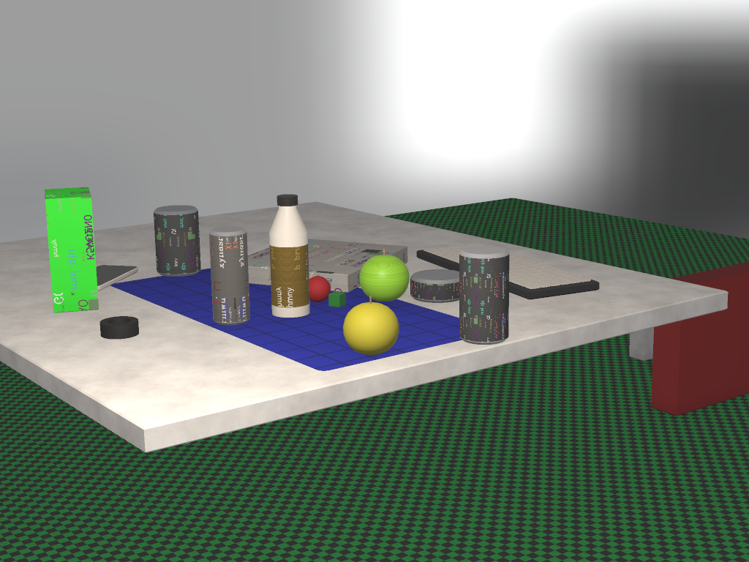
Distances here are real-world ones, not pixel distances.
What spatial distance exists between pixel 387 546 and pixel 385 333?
1.526 metres

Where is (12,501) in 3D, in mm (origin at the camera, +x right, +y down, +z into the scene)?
(-965, 587, 3264)

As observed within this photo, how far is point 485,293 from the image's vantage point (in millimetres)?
1599

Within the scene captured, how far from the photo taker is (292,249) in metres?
1.752

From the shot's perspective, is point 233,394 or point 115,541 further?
point 115,541

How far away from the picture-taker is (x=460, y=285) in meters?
1.623

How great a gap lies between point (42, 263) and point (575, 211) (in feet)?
18.587

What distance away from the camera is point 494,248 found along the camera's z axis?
162.8cm

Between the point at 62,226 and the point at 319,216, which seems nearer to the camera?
the point at 62,226

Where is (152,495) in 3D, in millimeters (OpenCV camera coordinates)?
(-595, 576, 3289)

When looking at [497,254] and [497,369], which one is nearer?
[497,254]

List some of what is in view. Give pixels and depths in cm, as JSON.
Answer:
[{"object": "can", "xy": [230, 275], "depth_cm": 171.6}]

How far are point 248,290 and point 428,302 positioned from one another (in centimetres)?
28.2

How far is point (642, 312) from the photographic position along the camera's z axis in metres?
1.782

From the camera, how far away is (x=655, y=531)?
3022 mm

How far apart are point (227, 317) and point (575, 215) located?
5836 mm

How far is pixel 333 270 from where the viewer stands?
76.48 inches

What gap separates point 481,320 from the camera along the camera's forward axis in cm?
160.8
